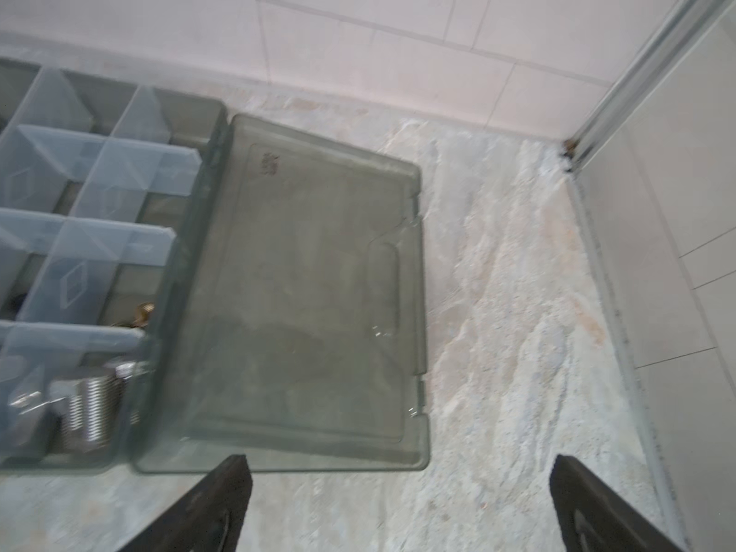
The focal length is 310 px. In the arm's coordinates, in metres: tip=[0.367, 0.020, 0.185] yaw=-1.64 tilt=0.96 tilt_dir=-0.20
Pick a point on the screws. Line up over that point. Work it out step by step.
Screws: pixel (91, 406)
Going straight down, the gripper lands at: (355, 469)
Gap right in the image ≈ -0.169 m
Gap up in the image ≈ 0.034 m
Image right, in the arm's axes = (cos(yaw), sin(yaw)) = (cos(-1.64), sin(-1.64)) = (-0.069, -0.998)
Image up, in the arm's axes = (-sin(yaw), cos(yaw)) = (0.998, -0.069)
Move = gap right * image right + gap up * image up = -0.169 * (-0.069, -0.998) + 0.034 * (0.998, -0.069) = (0.046, 0.166) m
Goal = tip + move = (0.367, 0.020) + (0.046, 0.166) = (0.413, 0.186) m
Length of the move = sqrt(0.046^2 + 0.166^2) = 0.172 m
Already lined up (within 0.02 m)? 0.172 >= 0.02, so no
